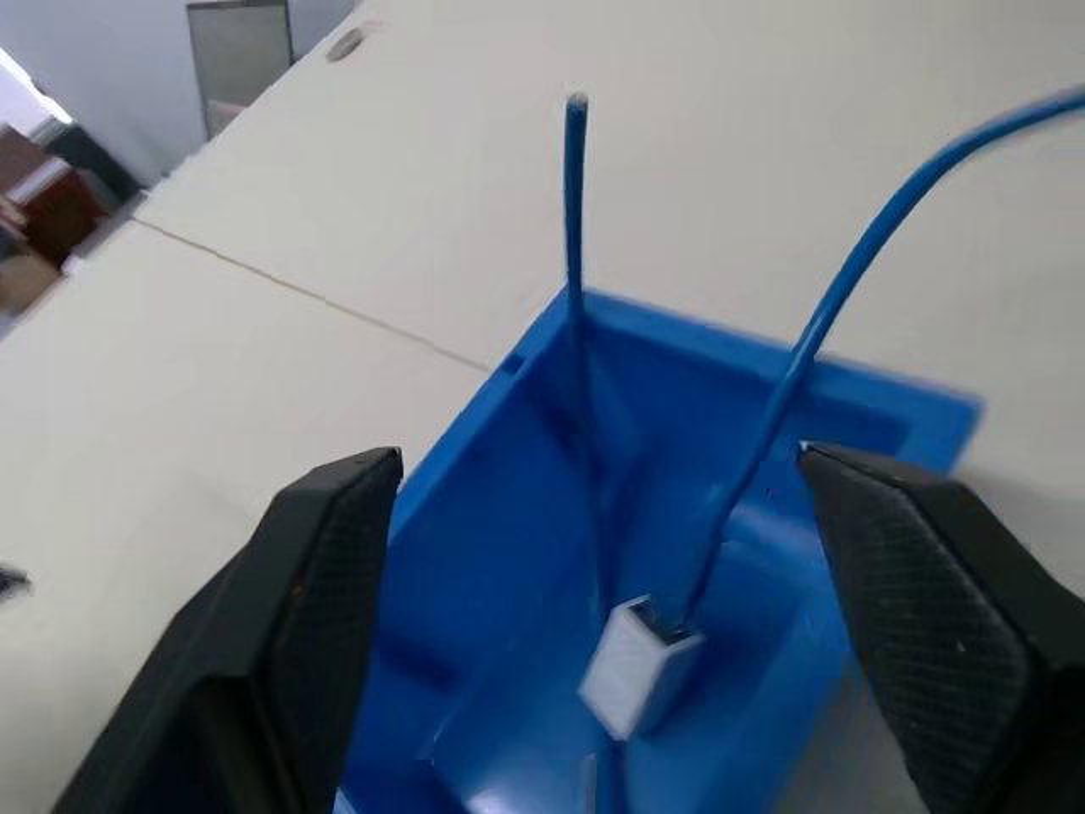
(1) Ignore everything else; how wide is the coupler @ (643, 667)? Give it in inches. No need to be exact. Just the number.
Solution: 1
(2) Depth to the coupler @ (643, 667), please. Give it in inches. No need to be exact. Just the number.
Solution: 7
